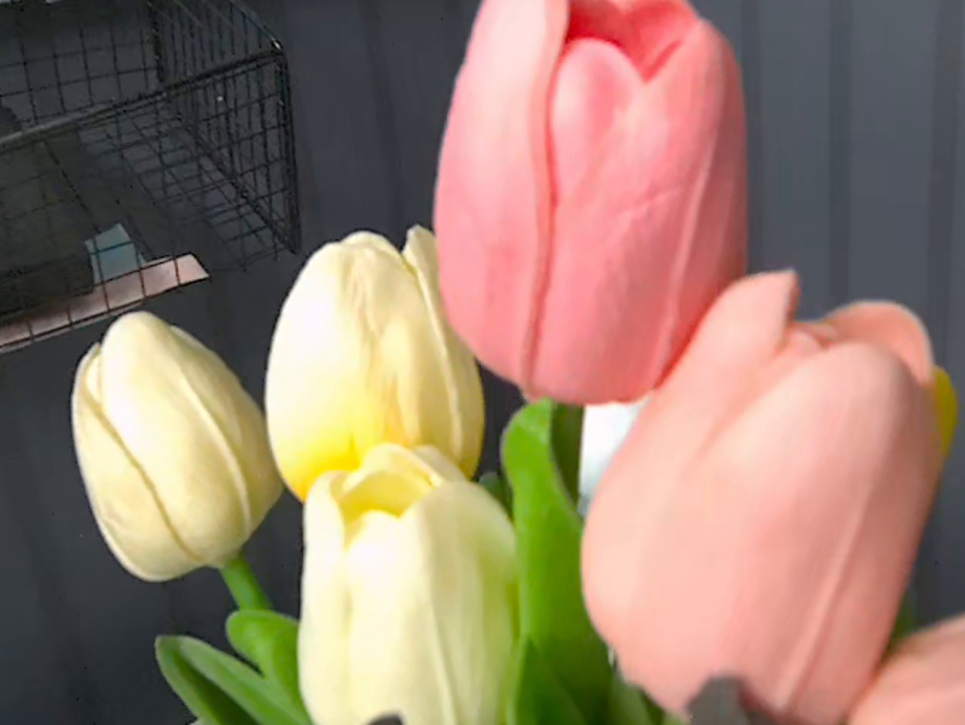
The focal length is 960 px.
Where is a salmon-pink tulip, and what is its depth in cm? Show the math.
Pixel: (588, 200)
Edge pixels: (439, 177), (745, 190)
Size in the image = √((745 − 439)² + (190 − 177)²) = 306 px
Actual size ≈ 2.9 cm
Depth = focal length × actual size / size in the image = 960 × 2.9 / 306 = 9.1 cm
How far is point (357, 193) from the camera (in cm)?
55.6
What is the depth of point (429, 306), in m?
0.14
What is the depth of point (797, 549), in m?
0.08
